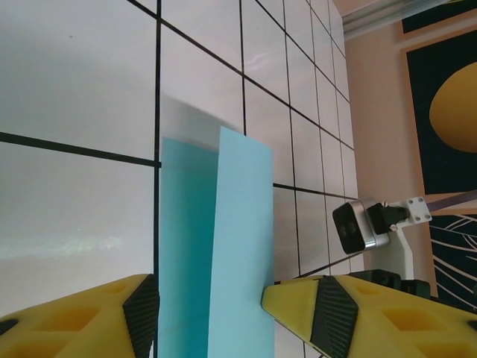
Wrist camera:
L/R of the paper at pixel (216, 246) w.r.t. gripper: left
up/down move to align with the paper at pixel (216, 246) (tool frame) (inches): 1.5 down
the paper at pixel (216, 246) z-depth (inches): 6.8
